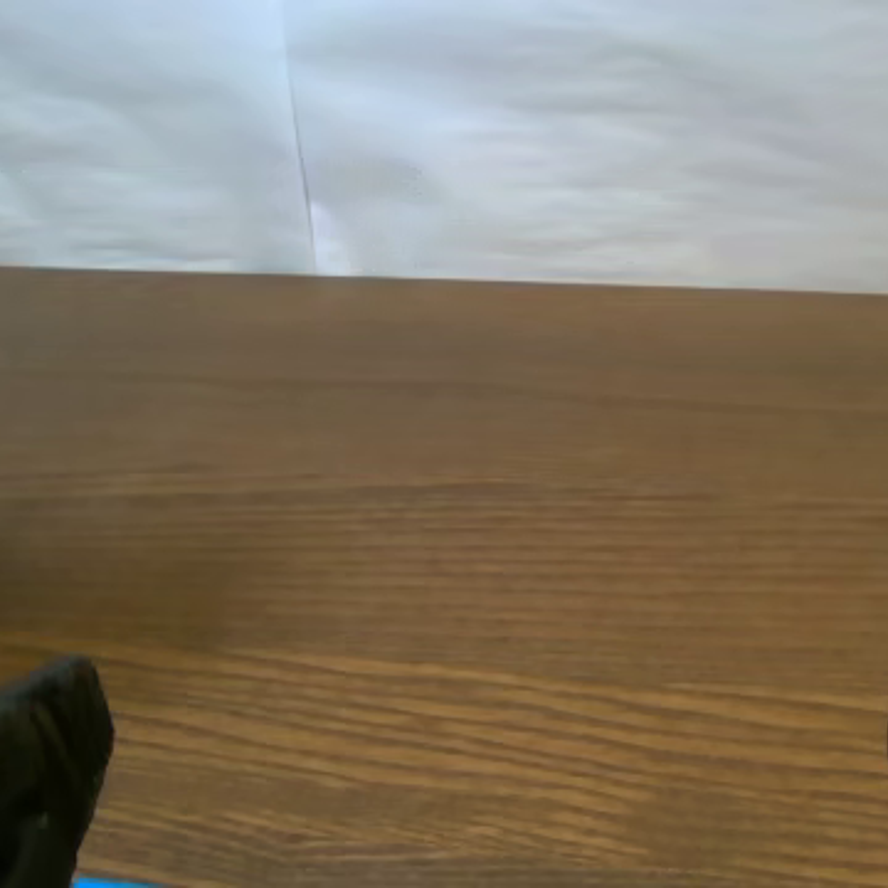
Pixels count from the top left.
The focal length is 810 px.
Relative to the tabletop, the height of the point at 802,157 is 101 millimetres.
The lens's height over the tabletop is 254 millimetres.
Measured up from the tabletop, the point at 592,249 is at 29 millimetres.
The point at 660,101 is 135 millimetres above the tabletop.
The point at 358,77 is 149 millimetres above the tabletop.
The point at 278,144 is 102 millimetres above the tabletop.
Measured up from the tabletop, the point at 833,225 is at 54 millimetres.
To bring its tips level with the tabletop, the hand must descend 172 millimetres.
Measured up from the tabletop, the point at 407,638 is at 0 millimetres.
